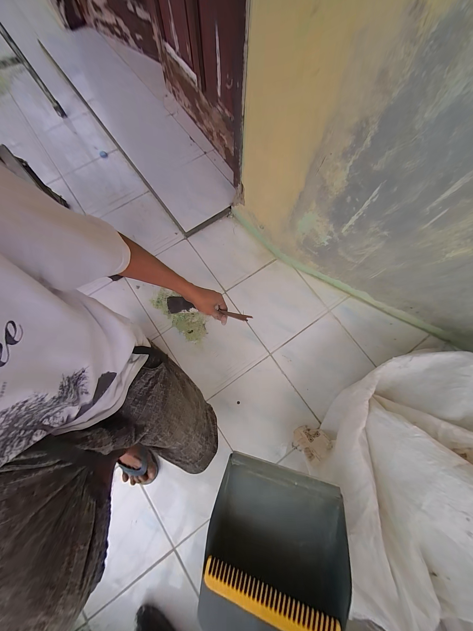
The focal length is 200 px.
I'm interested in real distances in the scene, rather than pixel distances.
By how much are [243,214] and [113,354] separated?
0.703 meters

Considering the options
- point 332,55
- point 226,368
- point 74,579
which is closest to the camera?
point 74,579

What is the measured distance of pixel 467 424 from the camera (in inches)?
18.83

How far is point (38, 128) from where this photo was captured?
1.030 m

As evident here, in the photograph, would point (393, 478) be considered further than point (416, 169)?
Yes

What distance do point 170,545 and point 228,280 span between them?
898 millimetres

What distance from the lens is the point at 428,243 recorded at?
480mm

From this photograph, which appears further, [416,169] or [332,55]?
[416,169]

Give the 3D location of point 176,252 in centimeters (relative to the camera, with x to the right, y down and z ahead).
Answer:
(-25.8, -27.2, 87.3)

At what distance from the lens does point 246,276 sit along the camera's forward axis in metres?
0.835

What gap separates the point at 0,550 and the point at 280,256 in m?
0.939

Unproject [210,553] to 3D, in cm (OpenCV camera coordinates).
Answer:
(-4.9, 44.4, 37.7)

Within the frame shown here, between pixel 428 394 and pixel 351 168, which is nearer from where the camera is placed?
pixel 351 168

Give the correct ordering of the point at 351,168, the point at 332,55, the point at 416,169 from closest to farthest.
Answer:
the point at 332,55
the point at 416,169
the point at 351,168

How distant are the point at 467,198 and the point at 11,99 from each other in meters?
1.828

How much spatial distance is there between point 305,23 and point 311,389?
84.4cm

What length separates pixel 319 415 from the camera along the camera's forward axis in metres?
0.714

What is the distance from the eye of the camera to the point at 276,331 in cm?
77.9

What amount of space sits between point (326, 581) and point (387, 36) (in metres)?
0.859

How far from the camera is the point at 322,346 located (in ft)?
2.534

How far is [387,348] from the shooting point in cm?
76.5

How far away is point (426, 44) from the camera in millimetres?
250

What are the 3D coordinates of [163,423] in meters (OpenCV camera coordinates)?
(-0.166, 0.243, 0.454)
